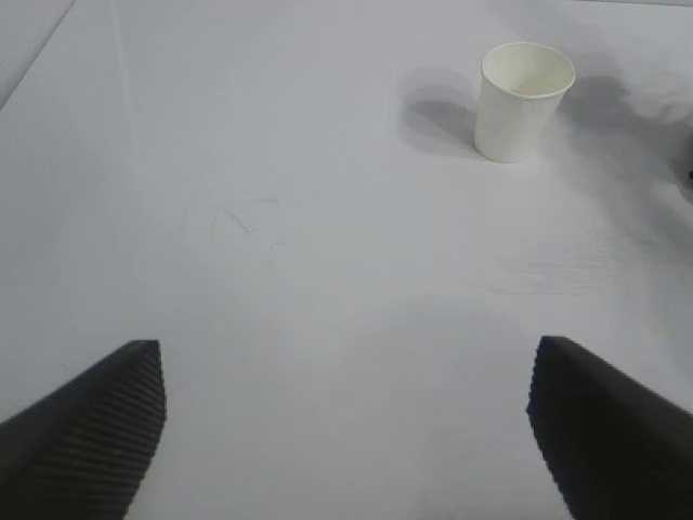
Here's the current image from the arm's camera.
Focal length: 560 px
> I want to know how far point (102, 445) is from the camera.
Somewhere near 95 millimetres.
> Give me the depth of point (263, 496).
It's 335 millimetres away.
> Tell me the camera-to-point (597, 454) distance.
Estimated at 98 millimetres.
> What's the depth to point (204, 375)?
Looks like 380 millimetres.
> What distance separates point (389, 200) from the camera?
It's about 478 millimetres away.
